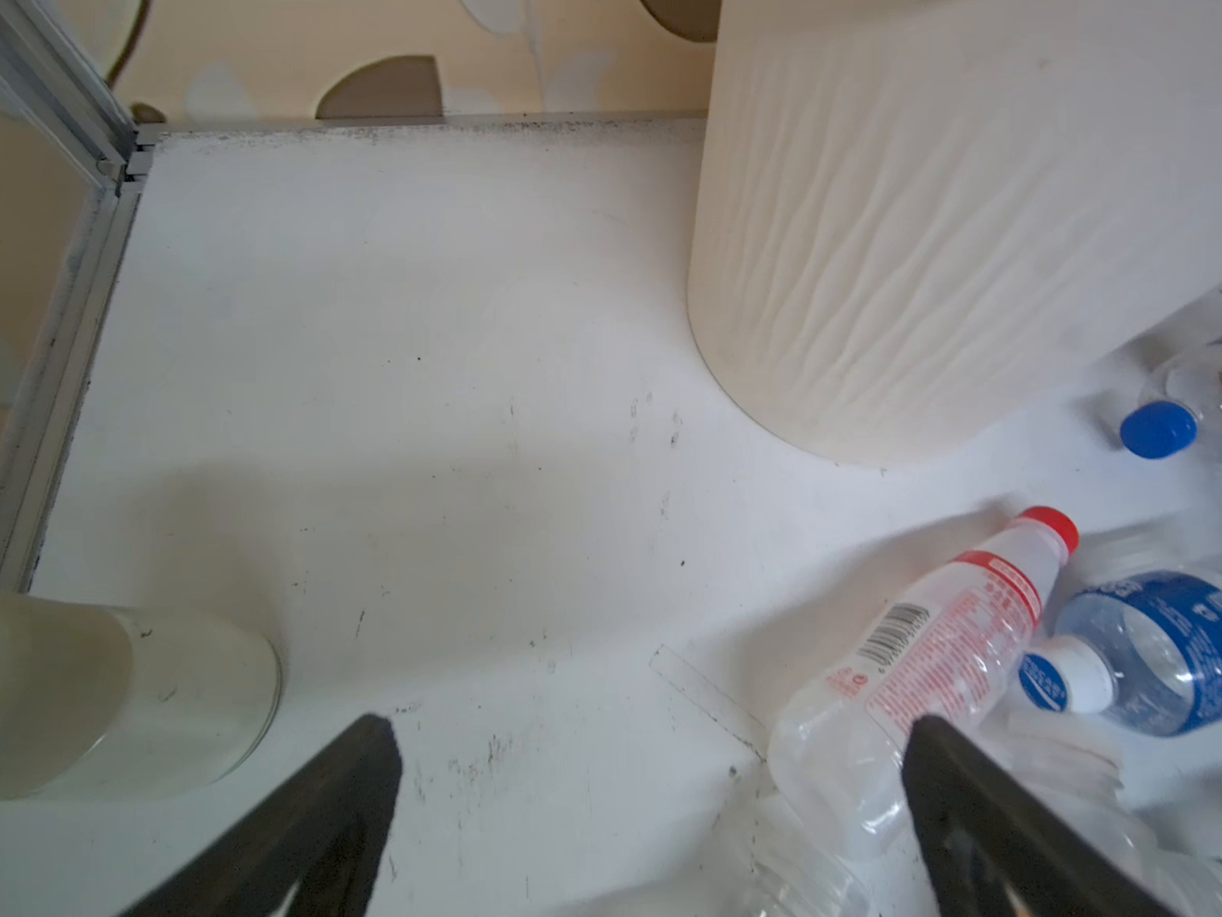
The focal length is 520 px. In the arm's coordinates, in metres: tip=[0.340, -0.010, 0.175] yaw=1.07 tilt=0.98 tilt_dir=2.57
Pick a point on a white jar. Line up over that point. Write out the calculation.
White jar: pixel (70, 694)
Spot straight below the gripper: (613, 760)
Offset right in the picture ≈ -0.158 m
Offset up in the picture ≈ 0.016 m
Picture right, in the arm's axes = (cos(yaw), sin(yaw)) = (cos(1.07), sin(1.07)) = (0.480, 0.877)
Picture up, in the arm's axes = (-sin(yaw), cos(yaw)) = (-0.877, 0.480)
Move = offset right × picture right + offset up × picture up = -0.158 × (0.480, 0.877) + 0.016 × (-0.877, 0.480) = (-0.090, -0.131) m
New position = tip + move = (0.340, -0.010) + (-0.090, -0.131) = (0.250, -0.141) m
Length of the move = √((-0.090)² + (-0.131)²) = 0.159 m
Already lined up (within 0.02 m)? 0.159 ≥ 0.02, so no
